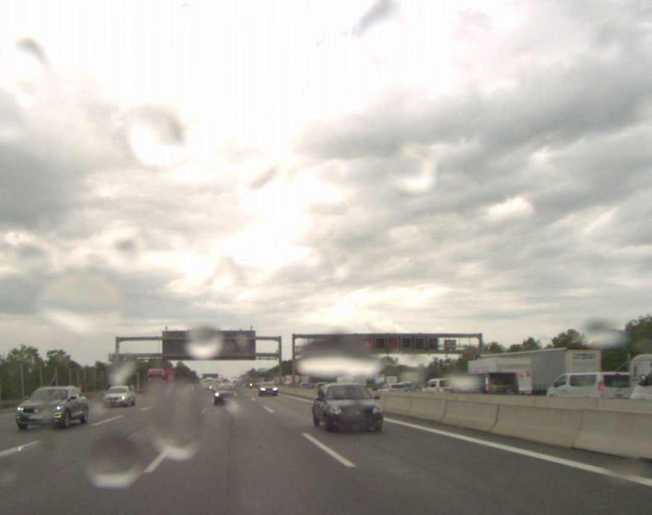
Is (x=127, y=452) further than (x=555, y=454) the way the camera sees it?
Yes

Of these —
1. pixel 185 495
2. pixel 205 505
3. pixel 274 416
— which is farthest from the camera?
pixel 274 416

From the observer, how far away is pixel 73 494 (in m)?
7.29

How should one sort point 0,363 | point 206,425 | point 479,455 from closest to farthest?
point 479,455 < point 206,425 < point 0,363

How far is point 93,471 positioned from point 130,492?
2.29 m

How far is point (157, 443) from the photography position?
1354 cm

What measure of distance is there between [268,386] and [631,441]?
49950 millimetres

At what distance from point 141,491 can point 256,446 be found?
5293 mm

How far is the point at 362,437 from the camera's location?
14256 mm

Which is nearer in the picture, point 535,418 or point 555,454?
point 555,454

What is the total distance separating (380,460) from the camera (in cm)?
1030

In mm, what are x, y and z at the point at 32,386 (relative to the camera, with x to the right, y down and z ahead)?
(-32066, 13345, 54115)

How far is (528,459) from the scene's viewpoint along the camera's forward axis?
1043 cm

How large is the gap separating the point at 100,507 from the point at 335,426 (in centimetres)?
1135

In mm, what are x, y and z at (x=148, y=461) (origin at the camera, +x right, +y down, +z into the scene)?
(-3729, 4164, 10531)

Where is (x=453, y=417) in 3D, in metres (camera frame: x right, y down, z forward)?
(3.84, 4.98, 17.51)

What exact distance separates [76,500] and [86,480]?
158cm

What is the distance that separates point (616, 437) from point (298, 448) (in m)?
6.00

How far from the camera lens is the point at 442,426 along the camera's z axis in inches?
662

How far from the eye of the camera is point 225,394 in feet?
116

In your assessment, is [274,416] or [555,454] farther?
[274,416]

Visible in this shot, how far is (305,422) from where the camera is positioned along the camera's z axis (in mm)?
18647

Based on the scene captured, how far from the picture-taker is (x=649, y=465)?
982 cm
